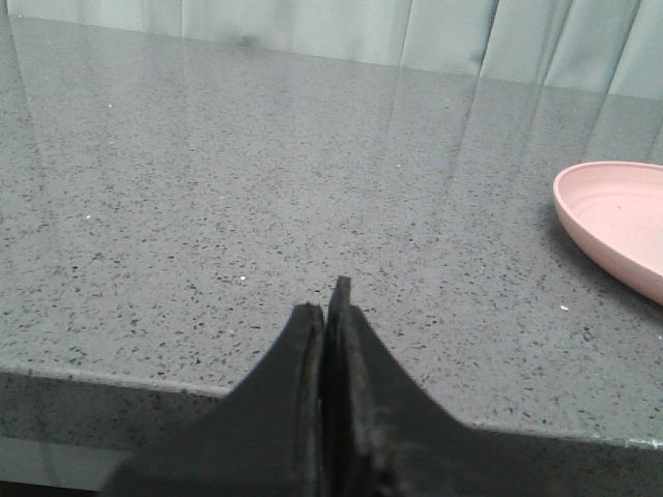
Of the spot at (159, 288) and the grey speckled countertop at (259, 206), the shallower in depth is the spot at (159, 288).
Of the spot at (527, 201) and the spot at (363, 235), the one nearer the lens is the spot at (363, 235).
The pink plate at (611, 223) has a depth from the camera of 34 centimeters.
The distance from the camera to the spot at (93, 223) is 27 centimeters.
